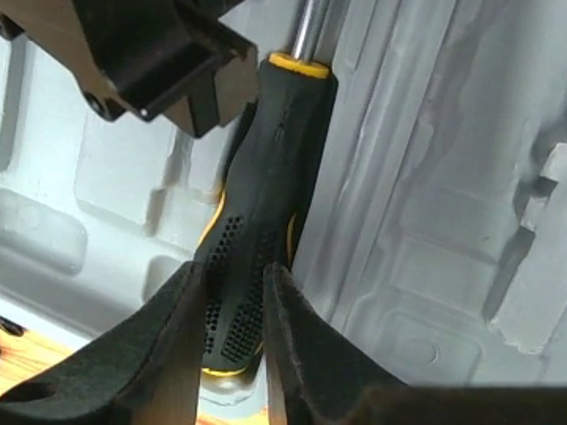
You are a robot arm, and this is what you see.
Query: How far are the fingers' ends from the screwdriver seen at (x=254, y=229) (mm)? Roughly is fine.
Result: 13 millimeters.
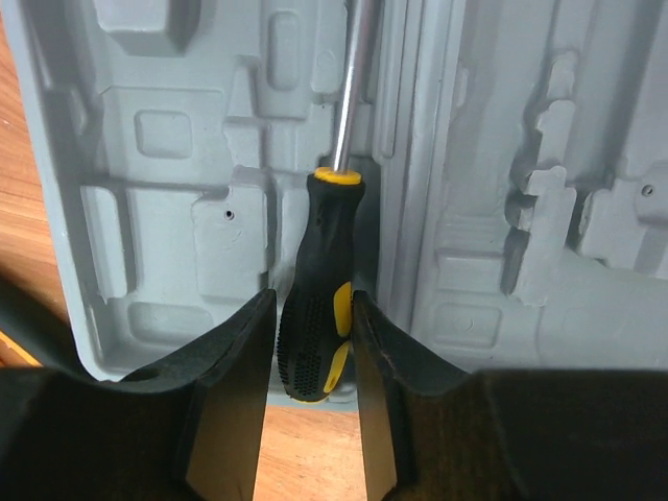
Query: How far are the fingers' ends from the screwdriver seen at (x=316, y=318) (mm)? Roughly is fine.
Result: 21 millimeters.
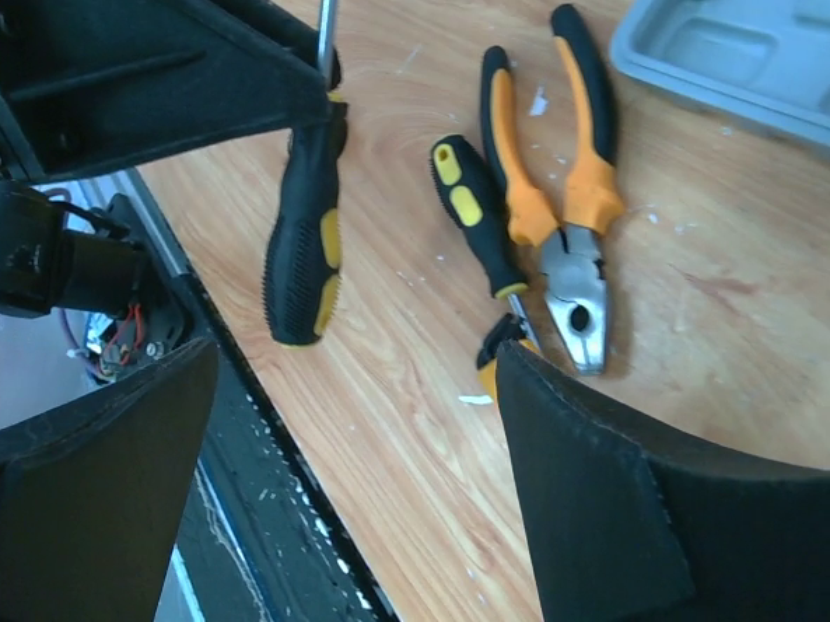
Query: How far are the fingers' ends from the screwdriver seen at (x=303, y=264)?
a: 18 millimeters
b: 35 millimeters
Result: b
